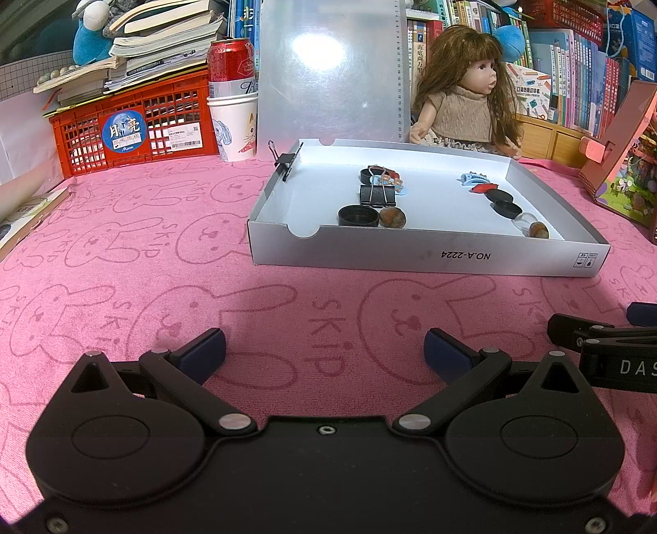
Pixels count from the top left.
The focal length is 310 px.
Q: Between the brown nut near column 392, row 217 and the red can near column 230, row 62, which is nearer the lens?
A: The brown nut
Q: Which is farther out, the black cap near column 358, row 215 or the shallow white cardboard tray near column 427, row 256?
A: The black cap
Q: Taking depth into account, what's the distance between the blue hair clip near column 474, row 178 and the black binder clip near column 377, row 194? Use metres.
A: 0.150 meters
Q: Ranking the black binder clip near column 377, row 194 and the blue hair clip near column 474, row 178 by distance from the camera, which comes out farther?
A: The blue hair clip
Q: As seen in the photo, which lies farther from the camera: pixel column 507, row 221 or the red crate near column 135, row 123?
A: The red crate near column 135, row 123
Q: How far does the shallow white cardboard tray near column 427, row 256 sit from pixel column 511, row 146? Use metres.
A: 0.311 meters
Q: What depth would a depth sensor at the camera report for pixel column 462, row 357? Use metres.
A: 0.104 meters
Q: Which one's further back, pixel column 232, row 93 or pixel column 385, row 357?
A: Pixel column 232, row 93
